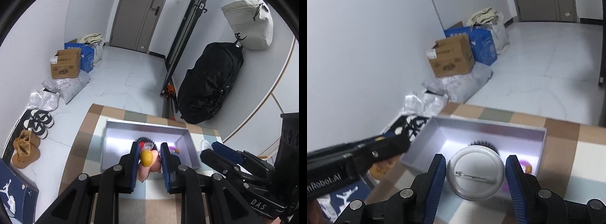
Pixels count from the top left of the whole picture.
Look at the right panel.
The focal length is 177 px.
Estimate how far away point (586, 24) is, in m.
1.708
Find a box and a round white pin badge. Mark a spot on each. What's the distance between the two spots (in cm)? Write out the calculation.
Box: pixel (426, 138), depth ≈ 27.2 cm
Round white pin badge: pixel (476, 174), depth ≈ 11.4 cm
Offset across the image ≈ 8.0 cm
Depth offset = 27.2 - 11.4 = 15.8 cm
Straight-line distance = sqrt(offset across the image^2 + depth offset^2) = sqrt(8.0^2 + 15.8^2) = 17.7 cm
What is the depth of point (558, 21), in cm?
194.7
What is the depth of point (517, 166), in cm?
10.2
